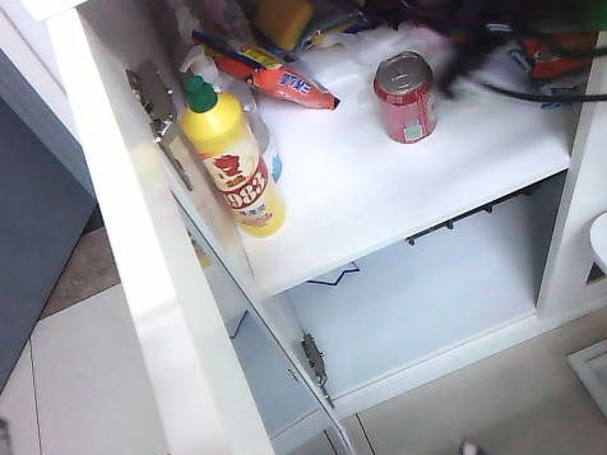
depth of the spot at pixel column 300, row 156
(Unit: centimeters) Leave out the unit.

76.1

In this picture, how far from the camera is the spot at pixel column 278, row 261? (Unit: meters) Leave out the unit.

0.686

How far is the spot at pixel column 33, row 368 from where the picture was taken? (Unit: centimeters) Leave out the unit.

130.3

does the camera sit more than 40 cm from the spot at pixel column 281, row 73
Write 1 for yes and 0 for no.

1

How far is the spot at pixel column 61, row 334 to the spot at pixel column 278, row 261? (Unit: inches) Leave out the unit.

34.1

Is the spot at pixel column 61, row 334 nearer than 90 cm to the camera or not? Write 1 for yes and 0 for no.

0

